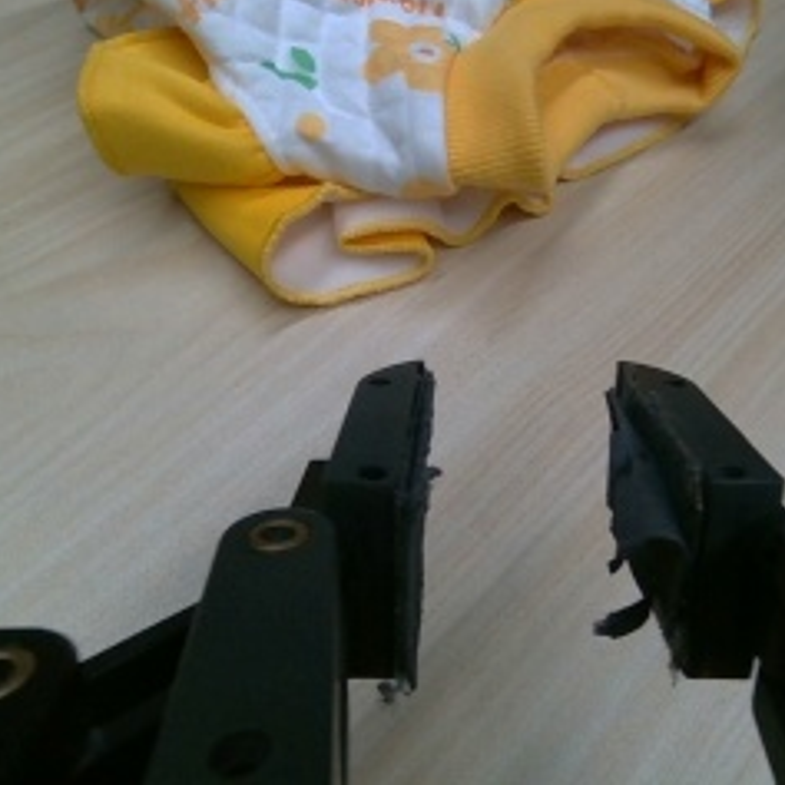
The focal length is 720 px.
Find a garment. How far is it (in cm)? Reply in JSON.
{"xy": [349, 117], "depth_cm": 16.7}
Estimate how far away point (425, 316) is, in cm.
17.8
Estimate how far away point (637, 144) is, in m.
0.224
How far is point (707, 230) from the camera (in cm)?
21.1
